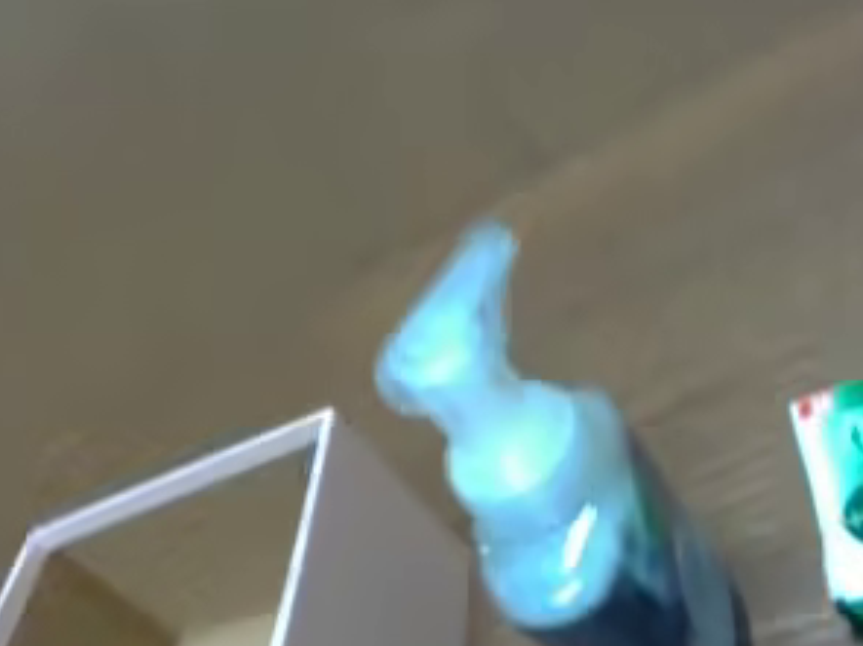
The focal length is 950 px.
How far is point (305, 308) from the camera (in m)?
0.699
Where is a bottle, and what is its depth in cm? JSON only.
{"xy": [607, 580], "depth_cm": 25.5}
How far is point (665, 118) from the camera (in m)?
0.582
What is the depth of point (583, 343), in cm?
48.2
